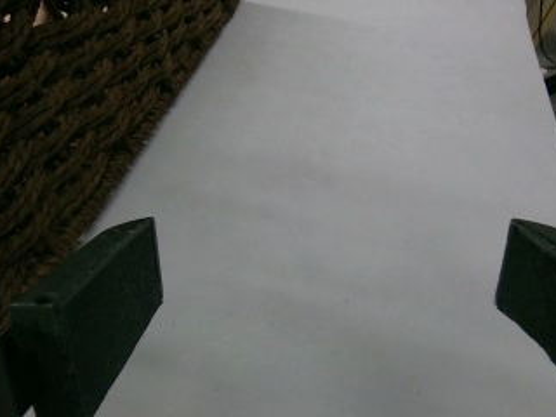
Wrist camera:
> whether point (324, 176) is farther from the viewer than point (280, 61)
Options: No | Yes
No
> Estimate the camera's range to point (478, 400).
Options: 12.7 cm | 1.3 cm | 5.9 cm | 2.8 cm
12.7 cm
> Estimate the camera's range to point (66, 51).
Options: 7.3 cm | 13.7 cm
13.7 cm
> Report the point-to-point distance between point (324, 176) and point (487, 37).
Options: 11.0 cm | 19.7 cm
19.7 cm
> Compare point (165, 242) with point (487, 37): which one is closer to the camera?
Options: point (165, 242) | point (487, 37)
point (165, 242)
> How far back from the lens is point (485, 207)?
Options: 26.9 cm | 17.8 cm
17.8 cm
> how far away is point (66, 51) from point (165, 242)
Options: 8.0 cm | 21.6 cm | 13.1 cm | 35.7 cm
8.0 cm
